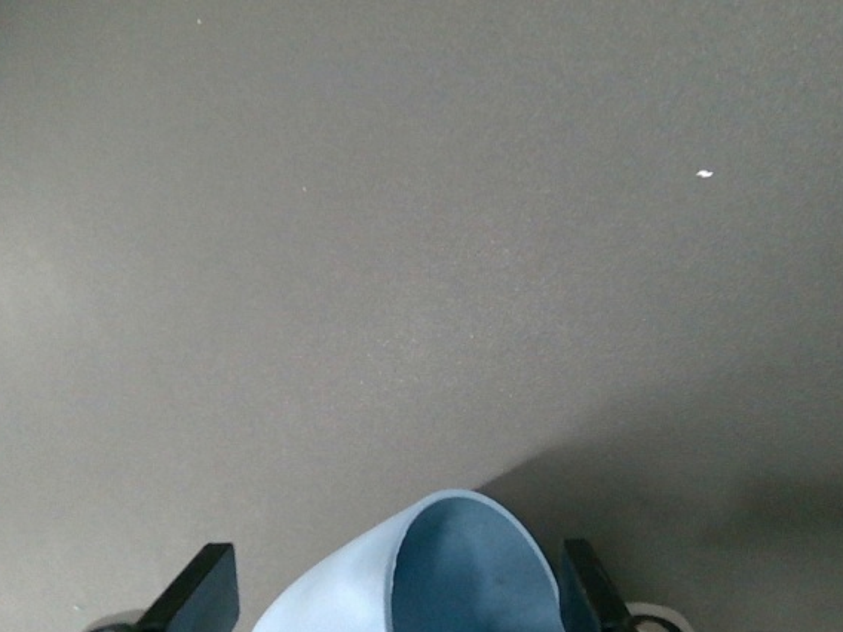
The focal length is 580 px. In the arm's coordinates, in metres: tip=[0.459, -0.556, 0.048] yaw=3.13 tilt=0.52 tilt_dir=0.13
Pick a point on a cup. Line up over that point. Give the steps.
Cup: pixel (434, 614)
Where the gripper would land: (400, 579)
Gap right in the picture: about -0.009 m (measured parallel to the ground, though from here the point appears right of the landing spot)
Gap up in the picture: about -0.032 m
Picture right, in the arm's axes = (cos(yaw), sin(yaw)) = (cos(3.13), sin(3.13)) = (-1.000, 0.012)
Picture up, in the arm's axes = (-sin(yaw), cos(yaw)) = (-0.012, -1.000)
Move = gap right * picture right + gap up * picture up = -0.009 * (-1.000, 0.012) + (-0.032) * (-0.012, -1.000) = (0.009, 0.032) m
Target = tip + move = (0.459, -0.556) + (0.009, 0.032) = (0.468, -0.524) m
Length of the move = sqrt(0.009^2 + 0.032^2) = 0.033 m
Lined up before the move (within 0.02 m)? 0.033 >= 0.02, so no
